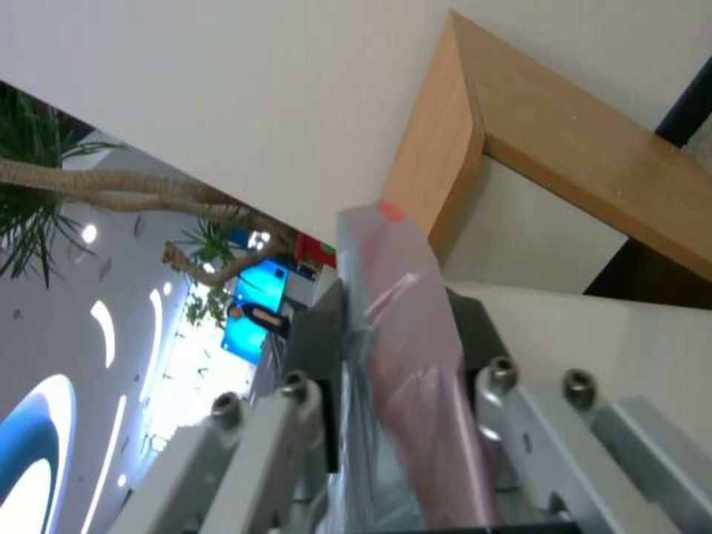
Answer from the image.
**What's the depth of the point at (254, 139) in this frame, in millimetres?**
713 mm

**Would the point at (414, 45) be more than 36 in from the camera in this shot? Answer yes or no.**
no

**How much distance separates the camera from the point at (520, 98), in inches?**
15.3 in

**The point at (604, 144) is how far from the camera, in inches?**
16.4 in

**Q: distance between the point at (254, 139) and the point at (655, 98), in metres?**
0.717 m

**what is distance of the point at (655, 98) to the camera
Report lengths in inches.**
23.8 in

